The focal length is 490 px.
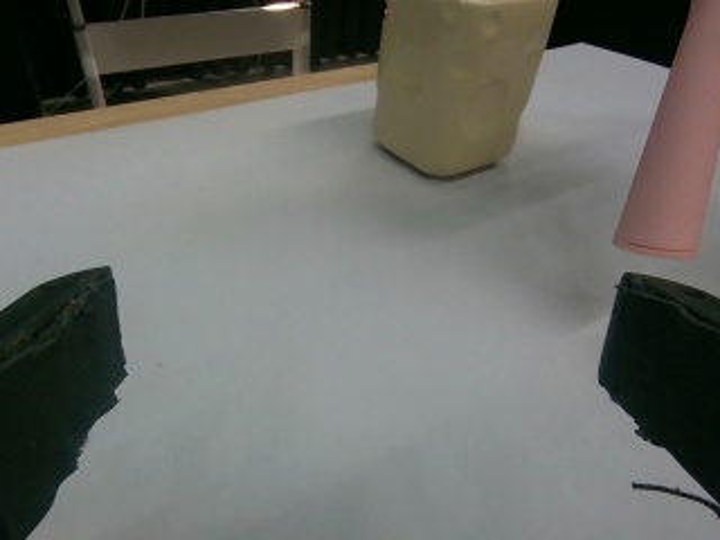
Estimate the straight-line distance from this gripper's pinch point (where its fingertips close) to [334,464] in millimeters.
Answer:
85

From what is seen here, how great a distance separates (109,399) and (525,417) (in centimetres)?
16.4

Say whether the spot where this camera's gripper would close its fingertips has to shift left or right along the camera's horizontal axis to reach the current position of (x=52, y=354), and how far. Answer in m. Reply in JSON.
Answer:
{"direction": "left", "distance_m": 0.041}

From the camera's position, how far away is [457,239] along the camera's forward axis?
0.939 feet

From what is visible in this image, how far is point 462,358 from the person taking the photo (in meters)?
0.22

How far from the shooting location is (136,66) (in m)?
1.51

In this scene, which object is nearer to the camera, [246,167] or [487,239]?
[487,239]

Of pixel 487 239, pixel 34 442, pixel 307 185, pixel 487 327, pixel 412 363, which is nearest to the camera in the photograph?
pixel 34 442

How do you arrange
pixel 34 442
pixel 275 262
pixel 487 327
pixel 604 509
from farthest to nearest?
pixel 275 262
pixel 487 327
pixel 604 509
pixel 34 442

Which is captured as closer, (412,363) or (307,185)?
(412,363)

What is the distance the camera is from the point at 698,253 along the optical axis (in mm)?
298

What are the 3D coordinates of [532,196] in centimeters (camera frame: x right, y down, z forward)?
(11.2, -4.8, 33.2)

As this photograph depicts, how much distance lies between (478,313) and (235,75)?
2.06 m

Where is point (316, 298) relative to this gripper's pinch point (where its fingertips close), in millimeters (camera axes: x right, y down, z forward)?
(-21, 6, 123)

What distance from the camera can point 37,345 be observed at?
6.0 centimetres

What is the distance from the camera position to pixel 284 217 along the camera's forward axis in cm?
28.8

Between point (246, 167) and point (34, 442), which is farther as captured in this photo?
point (246, 167)

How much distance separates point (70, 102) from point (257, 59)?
76.9 cm

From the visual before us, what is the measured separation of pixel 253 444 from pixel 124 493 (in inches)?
1.78

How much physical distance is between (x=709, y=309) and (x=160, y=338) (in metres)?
0.19

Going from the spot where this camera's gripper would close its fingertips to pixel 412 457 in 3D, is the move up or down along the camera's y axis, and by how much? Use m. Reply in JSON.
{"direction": "down", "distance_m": 0.060}

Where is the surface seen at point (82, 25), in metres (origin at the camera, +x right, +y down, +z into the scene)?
(-0.804, -0.708, 1.338)

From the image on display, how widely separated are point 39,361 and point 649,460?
20.4cm

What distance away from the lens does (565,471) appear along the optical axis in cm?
18.1

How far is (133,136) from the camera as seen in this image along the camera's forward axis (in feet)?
1.16

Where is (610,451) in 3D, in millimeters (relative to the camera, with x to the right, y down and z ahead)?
(92, 67, 189)

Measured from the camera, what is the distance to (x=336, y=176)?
0.33 metres
